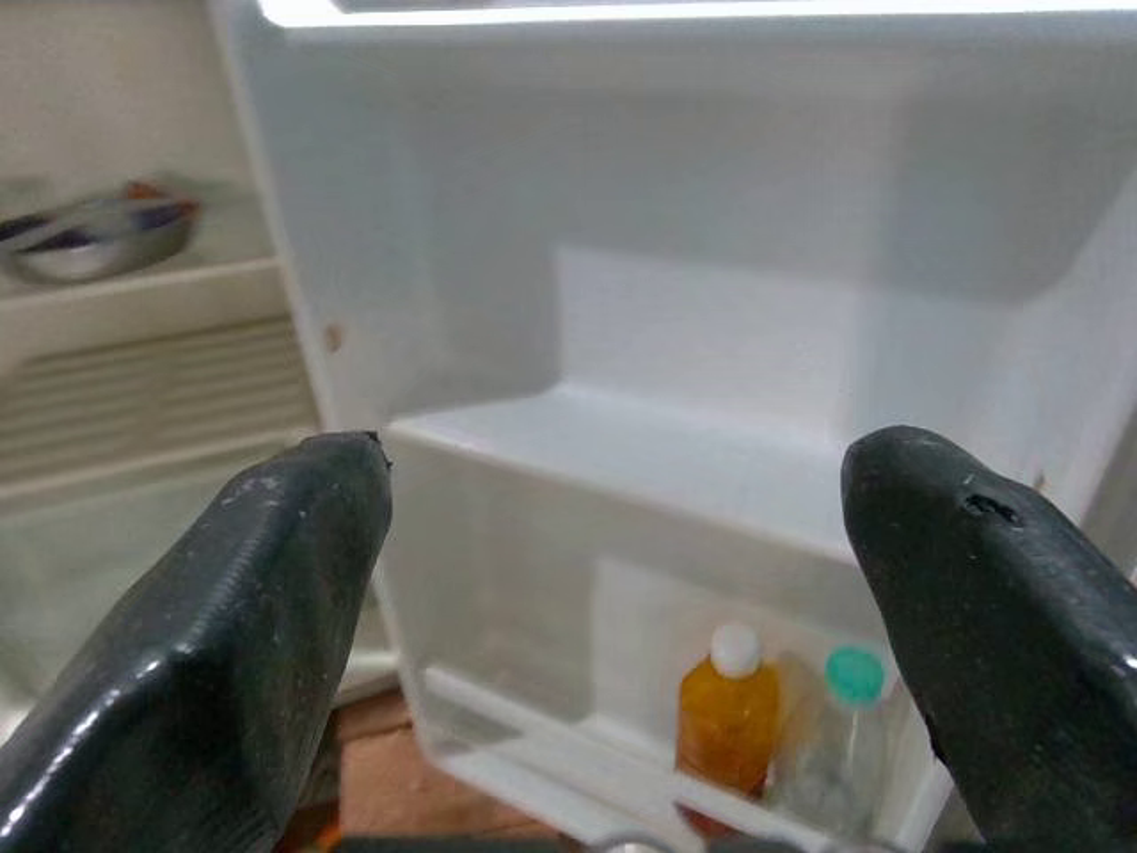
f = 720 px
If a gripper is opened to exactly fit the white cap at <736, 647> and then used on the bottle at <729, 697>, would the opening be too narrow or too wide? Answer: too narrow
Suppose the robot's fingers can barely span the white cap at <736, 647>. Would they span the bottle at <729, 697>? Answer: no
